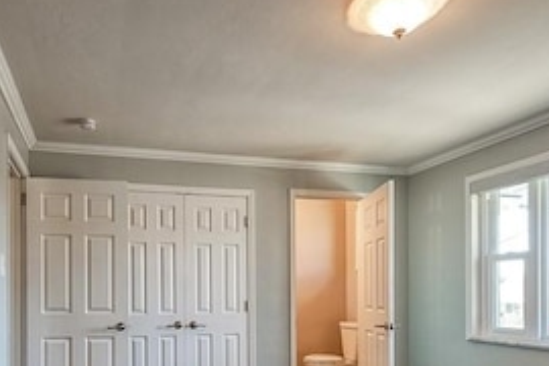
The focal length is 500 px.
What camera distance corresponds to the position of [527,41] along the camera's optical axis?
2.68 metres

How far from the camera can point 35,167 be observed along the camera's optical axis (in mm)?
3815

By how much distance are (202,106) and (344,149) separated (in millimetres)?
1495

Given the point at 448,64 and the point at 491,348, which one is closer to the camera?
the point at 448,64

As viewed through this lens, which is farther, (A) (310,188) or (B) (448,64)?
(A) (310,188)

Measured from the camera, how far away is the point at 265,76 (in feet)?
9.52

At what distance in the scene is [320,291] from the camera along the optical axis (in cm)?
642

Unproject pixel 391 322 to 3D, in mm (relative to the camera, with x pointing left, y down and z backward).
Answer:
(-875, 1099, -3910)

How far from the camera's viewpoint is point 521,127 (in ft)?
12.6

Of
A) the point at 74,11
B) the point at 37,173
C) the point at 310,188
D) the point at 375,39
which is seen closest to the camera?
the point at 74,11

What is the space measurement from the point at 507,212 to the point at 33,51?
3.43 m

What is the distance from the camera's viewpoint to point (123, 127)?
3580mm

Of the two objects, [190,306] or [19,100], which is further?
[190,306]

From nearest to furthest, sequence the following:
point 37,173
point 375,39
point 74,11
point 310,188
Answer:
point 74,11 → point 375,39 → point 37,173 → point 310,188

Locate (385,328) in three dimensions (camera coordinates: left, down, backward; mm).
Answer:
(-846, 1168, -3977)

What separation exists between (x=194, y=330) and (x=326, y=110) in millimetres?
2030

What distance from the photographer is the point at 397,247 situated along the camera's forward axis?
16.1ft

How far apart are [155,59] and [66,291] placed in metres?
1.92

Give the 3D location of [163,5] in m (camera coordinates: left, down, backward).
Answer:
(0.47, -0.70, -2.17)

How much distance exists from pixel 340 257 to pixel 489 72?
12.9 feet

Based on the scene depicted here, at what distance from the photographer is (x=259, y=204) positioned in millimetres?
4477

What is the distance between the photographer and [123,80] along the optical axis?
2830mm

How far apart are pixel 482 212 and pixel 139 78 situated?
9.48 ft
